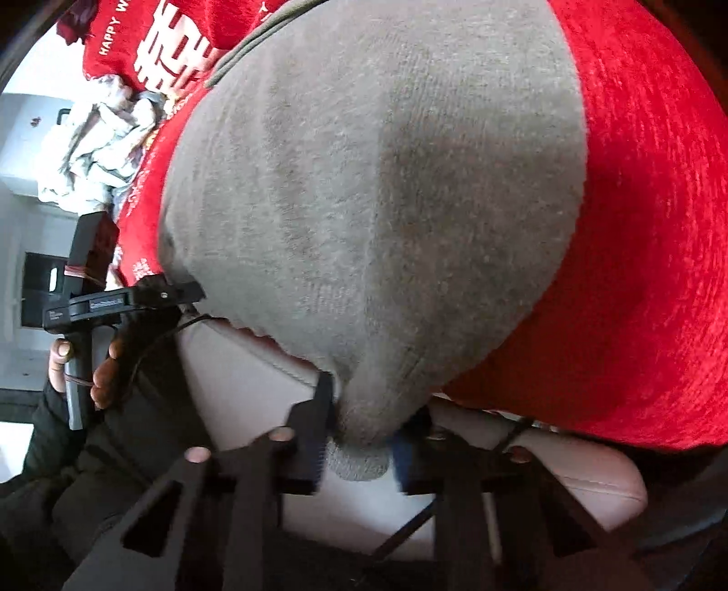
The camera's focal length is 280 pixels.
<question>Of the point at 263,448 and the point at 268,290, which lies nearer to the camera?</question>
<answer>point at 263,448</answer>
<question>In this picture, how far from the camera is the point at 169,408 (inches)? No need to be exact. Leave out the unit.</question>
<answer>8</answer>
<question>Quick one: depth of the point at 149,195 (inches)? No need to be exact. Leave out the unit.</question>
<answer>15</answer>
